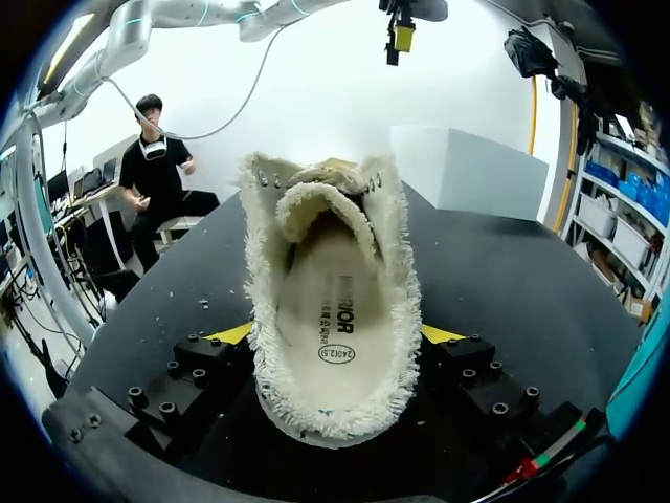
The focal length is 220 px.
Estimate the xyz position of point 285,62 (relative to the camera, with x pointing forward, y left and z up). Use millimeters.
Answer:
(1110, 358, 1306)

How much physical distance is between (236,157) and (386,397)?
5.734 feet

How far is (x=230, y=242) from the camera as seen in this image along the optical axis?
227 mm

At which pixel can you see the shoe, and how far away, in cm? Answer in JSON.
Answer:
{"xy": [335, 315], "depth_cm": 11.4}

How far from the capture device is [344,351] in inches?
3.70

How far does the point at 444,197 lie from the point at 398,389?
342mm

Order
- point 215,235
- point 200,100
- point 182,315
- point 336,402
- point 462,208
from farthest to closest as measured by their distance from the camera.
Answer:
1. point 200,100
2. point 462,208
3. point 215,235
4. point 182,315
5. point 336,402

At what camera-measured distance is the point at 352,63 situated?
1124 mm

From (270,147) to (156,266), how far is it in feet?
4.869

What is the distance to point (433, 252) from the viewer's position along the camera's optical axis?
0.732 ft

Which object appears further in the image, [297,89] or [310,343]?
[297,89]

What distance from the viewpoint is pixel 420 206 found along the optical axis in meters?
0.350

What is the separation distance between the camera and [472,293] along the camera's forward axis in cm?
16.3

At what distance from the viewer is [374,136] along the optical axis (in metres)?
1.391

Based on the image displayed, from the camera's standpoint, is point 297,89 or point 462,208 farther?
point 297,89

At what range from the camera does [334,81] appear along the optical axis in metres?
1.200

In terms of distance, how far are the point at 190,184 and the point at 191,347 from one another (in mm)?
1921

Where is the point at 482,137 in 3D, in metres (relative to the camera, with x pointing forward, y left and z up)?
(0.272, -0.240, 0.183)
